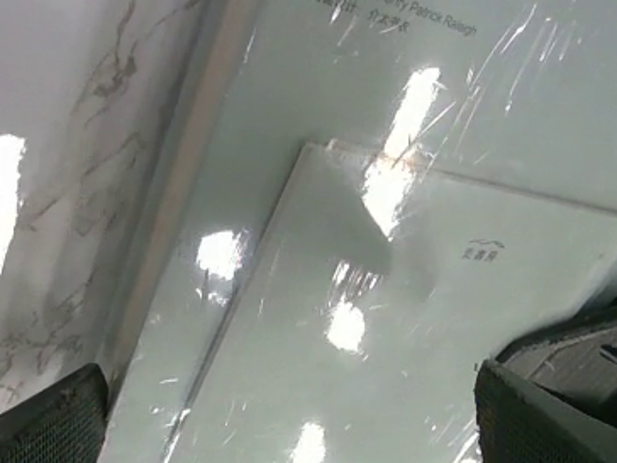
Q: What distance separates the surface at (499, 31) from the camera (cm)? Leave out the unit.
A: 12.4
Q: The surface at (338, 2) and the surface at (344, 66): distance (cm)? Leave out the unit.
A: 1.1
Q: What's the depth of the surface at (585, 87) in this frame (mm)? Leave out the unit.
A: 143
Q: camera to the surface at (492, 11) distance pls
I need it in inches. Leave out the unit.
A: 4.7
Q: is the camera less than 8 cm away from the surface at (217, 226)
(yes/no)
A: no
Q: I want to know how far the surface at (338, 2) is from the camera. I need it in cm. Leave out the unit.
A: 10.6
